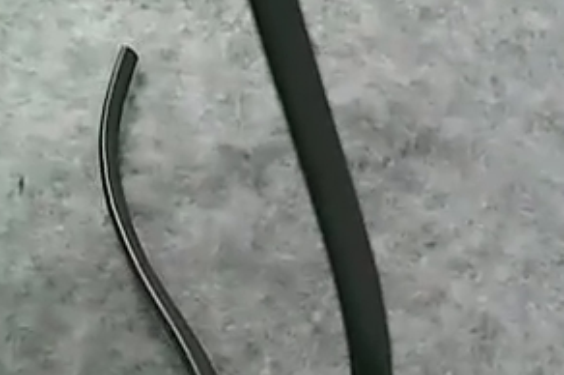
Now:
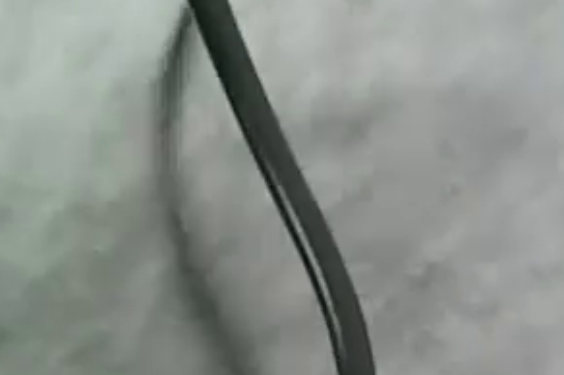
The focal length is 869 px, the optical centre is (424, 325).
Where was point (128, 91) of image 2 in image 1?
[37, 167]
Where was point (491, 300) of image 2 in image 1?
[432, 292]
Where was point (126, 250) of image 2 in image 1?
[56, 314]
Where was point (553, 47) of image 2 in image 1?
[450, 49]
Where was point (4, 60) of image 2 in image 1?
out of view
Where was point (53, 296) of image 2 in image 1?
out of view
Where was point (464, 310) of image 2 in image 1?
[406, 306]
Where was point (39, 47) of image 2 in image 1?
out of view
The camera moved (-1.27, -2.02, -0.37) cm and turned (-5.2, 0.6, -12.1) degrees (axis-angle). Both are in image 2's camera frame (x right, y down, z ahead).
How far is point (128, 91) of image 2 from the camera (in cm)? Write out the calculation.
Match in image 1: (37, 167)
Lens distortion: small
Without the rotation = (37, 167) rotated by (5.2, -0.6, 12.1) degrees = (68, 2)
Disparity in y = 2 - 91 = -89 px
Pixels from centre = 2 - 325 = -323 px
Depth = (focal length · move down - pixels from centre · move ahead) / disparity = (869 · (-2.02) - (-323) · (-0.37)) / (-89) = (-1755.38 - 119.51) / (-89) = -1874.89 / (-89) = 21.1 cm
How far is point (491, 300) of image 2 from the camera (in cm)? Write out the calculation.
Match in image 1: (432, 292)
Lens distortion: small
Without the rotation = (432, 292) rotated by (5.2, -0.6, 12.1) degrees = (438, 215)
Disparity in y = 215 - 300 = -85 px
Pixels from centre = 215 - 325 = -110 px
Depth = (focal length · move down - pixels from centre · move ahead) / disparity = (869 · (-2.02) - (-110) · (-0.37)) / (-85) = (-1755.38 - 40.7) / (-85) = -1796.08 / (-85) = 21.1 cm
